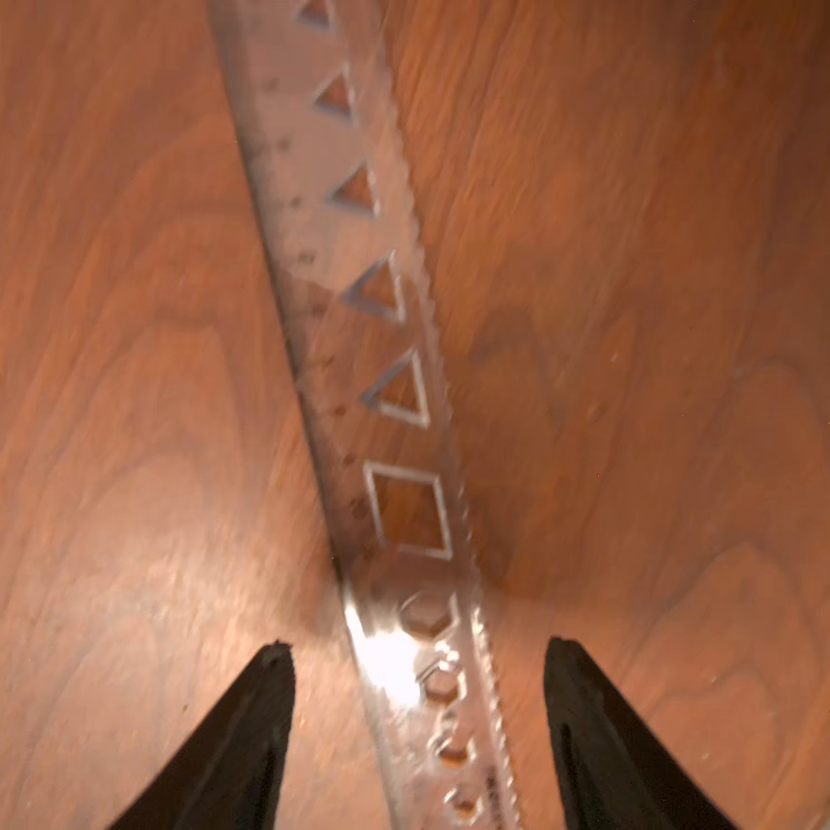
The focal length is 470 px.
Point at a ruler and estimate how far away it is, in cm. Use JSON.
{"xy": [300, 50], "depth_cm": 8.8}
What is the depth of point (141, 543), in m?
0.102
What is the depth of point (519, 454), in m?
0.105
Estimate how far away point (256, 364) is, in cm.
9.7
